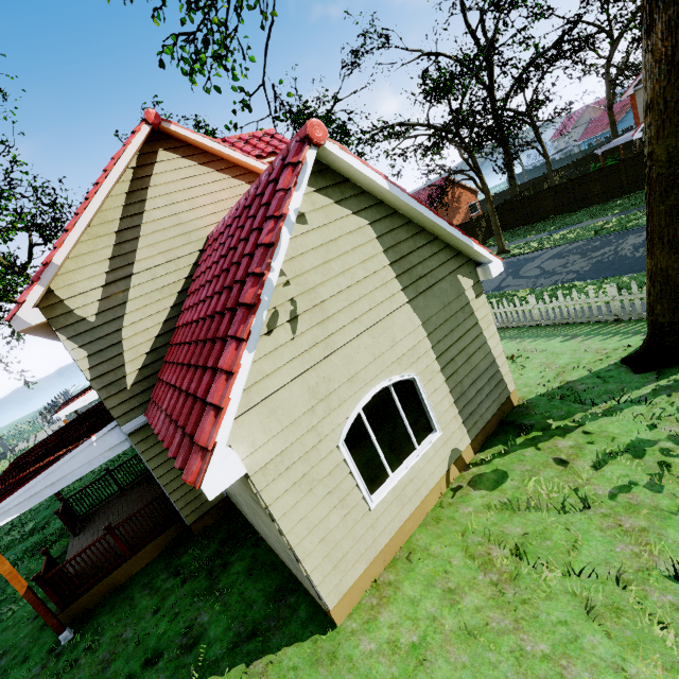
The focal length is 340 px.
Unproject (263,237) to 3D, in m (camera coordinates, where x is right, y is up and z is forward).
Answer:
(-0.99, 1.34, 4.45)

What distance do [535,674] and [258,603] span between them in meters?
4.39

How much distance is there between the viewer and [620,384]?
7164 mm

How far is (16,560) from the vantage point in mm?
11586

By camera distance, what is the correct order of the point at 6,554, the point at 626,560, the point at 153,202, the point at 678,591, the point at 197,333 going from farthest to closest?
the point at 6,554 > the point at 153,202 > the point at 197,333 > the point at 626,560 > the point at 678,591

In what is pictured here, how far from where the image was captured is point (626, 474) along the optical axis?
17.4 feet

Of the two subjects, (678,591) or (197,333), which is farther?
(197,333)

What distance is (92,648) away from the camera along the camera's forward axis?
6.68 metres

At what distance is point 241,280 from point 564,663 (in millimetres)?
5872

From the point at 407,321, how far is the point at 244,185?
6647mm

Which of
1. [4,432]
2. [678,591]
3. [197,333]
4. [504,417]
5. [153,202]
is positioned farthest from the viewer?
[4,432]

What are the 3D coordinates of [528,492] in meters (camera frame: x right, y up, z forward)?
(3.19, -2.58, 5.71)

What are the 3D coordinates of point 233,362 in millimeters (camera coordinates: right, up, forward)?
(-1256, -271, 4039)

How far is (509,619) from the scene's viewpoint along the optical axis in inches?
167

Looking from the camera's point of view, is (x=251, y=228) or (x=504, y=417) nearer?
(x=251, y=228)

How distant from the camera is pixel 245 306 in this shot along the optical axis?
424 centimetres

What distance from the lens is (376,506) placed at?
5.50 meters

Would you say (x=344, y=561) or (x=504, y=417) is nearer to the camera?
(x=344, y=561)

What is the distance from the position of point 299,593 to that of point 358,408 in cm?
346

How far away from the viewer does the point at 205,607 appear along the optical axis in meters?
6.43

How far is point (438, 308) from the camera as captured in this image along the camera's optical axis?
257 inches

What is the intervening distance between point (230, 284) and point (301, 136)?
2.35m

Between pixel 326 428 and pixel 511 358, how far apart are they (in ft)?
19.2
